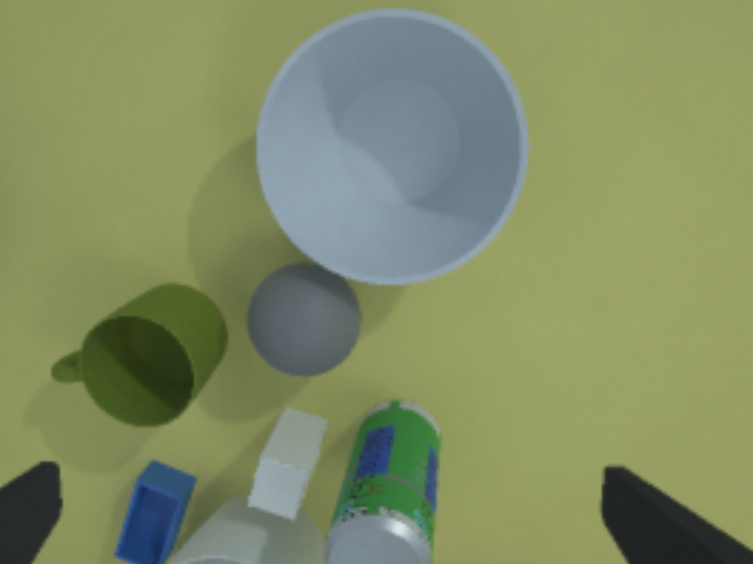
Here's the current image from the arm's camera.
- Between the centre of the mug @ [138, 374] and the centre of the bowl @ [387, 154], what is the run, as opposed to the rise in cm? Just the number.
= 18.9
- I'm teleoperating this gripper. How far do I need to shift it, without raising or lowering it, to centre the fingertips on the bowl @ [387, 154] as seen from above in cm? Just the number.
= 3.0
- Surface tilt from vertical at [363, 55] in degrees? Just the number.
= 29
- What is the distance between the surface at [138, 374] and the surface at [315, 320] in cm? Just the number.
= 14.8
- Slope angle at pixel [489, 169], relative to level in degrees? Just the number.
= 62
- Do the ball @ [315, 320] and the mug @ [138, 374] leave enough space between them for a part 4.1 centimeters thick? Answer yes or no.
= no
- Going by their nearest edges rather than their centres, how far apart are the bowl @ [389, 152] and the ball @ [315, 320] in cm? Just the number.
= 1.6
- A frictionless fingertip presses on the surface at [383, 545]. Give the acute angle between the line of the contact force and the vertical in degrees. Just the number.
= 1
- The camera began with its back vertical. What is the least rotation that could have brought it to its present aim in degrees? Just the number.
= 72
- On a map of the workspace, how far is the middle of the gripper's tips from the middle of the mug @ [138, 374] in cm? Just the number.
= 18.8
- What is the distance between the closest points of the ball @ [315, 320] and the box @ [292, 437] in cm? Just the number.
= 4.4
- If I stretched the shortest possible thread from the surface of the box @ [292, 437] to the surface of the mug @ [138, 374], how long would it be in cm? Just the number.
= 5.0
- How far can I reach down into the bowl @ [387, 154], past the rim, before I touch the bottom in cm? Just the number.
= 5.7
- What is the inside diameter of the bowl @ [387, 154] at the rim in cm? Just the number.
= 12.7
